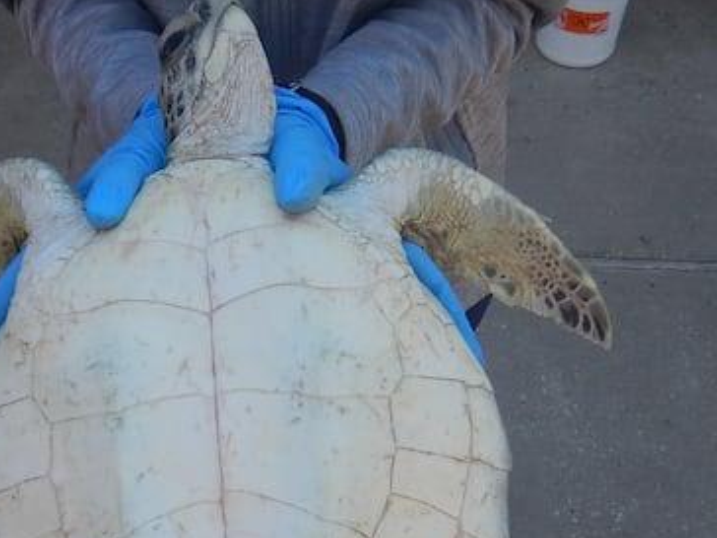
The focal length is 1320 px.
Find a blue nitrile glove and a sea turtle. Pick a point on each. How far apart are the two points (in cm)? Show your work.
Blue nitrile glove: pixel (125, 166), depth ≈ 79.6 cm
Sea turtle: pixel (231, 468), depth ≈ 68.5 cm
Offset in the image plane ≈ 18.9 cm
Depth offset = 79.6 − 68.5 = 11.1 cm
Distance = √(offset in the image plane² + depth offset²) = √(18.9² + 11.1²) = 21.9 cm
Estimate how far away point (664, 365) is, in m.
1.519
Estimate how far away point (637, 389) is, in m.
1.499
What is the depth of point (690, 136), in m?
1.757
